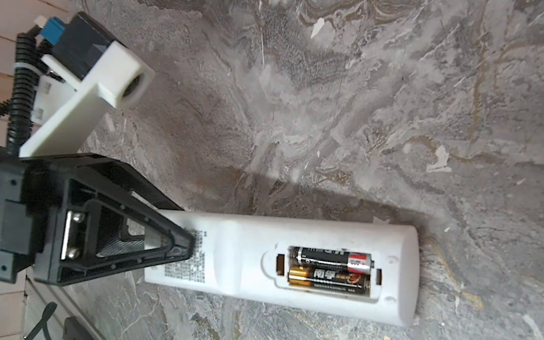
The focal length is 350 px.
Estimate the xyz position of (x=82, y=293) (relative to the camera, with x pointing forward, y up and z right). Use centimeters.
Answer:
(46.5, -15.7, -25.4)

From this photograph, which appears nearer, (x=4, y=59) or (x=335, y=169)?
(x=335, y=169)

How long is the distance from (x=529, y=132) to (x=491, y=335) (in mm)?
90

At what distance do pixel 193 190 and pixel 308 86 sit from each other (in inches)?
5.55

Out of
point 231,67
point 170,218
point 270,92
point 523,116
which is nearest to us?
point 523,116

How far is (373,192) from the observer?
0.202 meters

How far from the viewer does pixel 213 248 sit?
215 mm

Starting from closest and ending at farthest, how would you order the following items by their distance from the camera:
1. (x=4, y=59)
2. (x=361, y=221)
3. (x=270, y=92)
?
1. (x=361, y=221)
2. (x=270, y=92)
3. (x=4, y=59)

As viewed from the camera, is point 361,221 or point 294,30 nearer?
point 361,221

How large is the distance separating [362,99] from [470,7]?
0.067 metres

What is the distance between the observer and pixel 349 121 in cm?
21.8

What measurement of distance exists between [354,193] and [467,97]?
0.076 metres

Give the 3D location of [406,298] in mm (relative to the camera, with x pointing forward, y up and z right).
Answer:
(167, -60, 67)

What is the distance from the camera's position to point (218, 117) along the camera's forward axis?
30.3 centimetres

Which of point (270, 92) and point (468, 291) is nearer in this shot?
point (468, 291)

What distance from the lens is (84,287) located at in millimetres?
463

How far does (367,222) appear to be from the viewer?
203 mm

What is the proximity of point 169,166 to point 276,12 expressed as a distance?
0.168 metres

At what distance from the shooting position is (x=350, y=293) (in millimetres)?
174

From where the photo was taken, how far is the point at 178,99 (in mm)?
346

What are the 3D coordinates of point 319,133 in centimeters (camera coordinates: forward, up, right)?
(23.3, 2.1, 3.1)

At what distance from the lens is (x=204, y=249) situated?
0.218 metres

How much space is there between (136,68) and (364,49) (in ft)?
0.447
